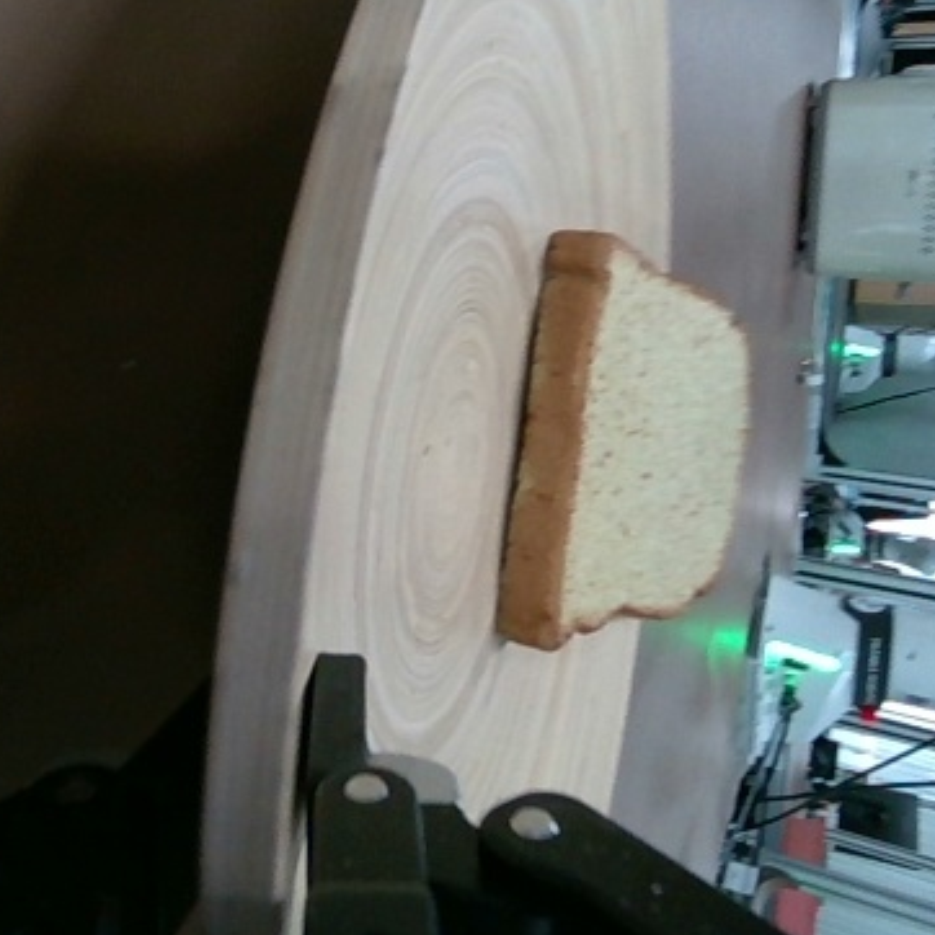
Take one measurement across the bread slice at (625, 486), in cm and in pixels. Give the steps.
True size: about 9.8 cm
Edges: (607, 618), (655, 270)
Size in the image = sqrt((655 - 607)^2 + (618 - 270)^2) = 351 px
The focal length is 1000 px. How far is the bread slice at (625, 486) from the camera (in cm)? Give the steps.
Distance = focal length * true size / size in the image = 1000 * 9.8 / 351 = 27.9 cm
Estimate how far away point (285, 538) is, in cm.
10.7
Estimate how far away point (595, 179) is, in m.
0.28
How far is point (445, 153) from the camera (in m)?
0.20
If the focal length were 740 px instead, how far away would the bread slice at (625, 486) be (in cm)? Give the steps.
Distance = focal length * true size / size in the image = 740 * 9.8 / 351 = 20.7 cm
